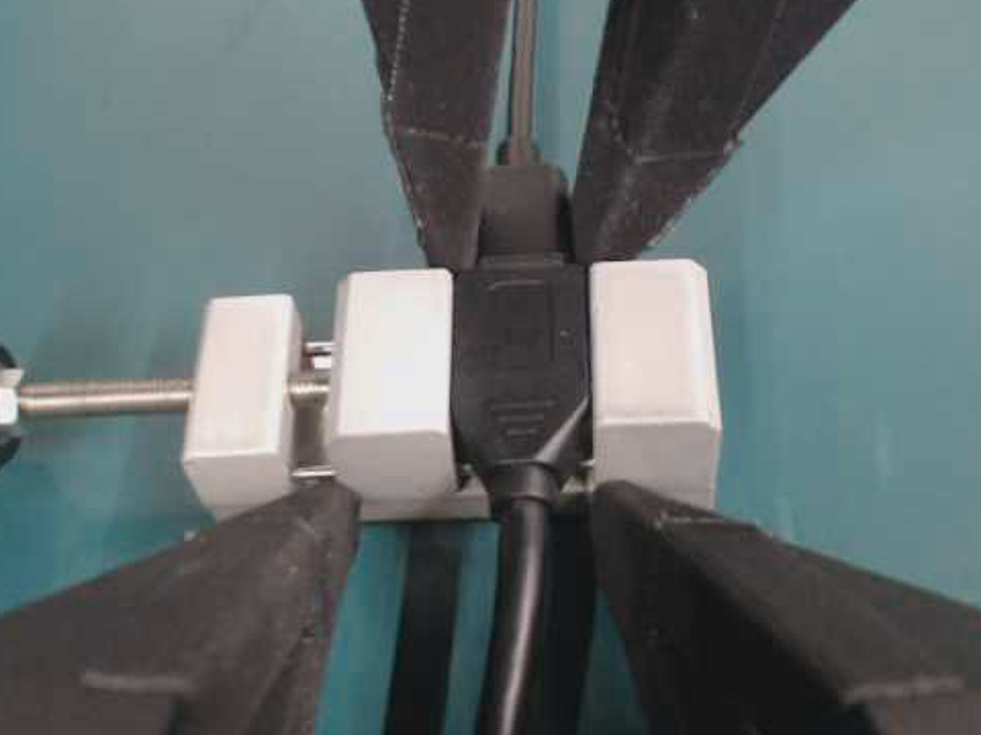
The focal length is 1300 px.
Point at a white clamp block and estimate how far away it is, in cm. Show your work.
Pixel: (652, 384)
Opposite edges: (595, 386), (716, 382)
Span in the image = √((716 - 595)² + (386 - 382)²) = 121 px
Real span ≈ 1.4 cm
Distance = focal length × real span / span in the image = 1300 × 1.4 / 121 = 15.0 cm
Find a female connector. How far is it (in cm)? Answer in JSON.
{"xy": [520, 370], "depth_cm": 15.3}
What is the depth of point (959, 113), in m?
0.200
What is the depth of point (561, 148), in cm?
20.4
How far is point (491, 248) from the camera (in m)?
0.168
